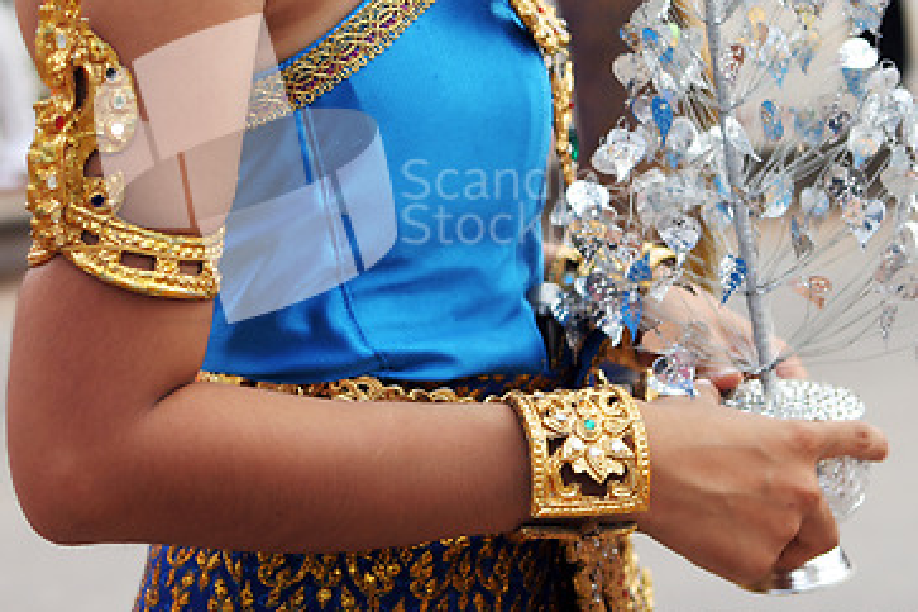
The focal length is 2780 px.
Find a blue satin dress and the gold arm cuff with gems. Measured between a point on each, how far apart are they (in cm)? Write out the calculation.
Blue satin dress: at (398, 193), depth ≈ 124.6 cm
Gold arm cuff with gems: at (582, 456), depth ≈ 119.9 cm
Offset across the image ≈ 13.8 cm
Depth offset = 124.6 − 119.9 = 4.7 cm
Total distance = √(offset across the image² + depth offset²) = √(13.8² + 4.7²) = 14.6 cm
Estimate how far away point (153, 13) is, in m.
1.128
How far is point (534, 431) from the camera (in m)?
1.200
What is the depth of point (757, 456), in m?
1.217
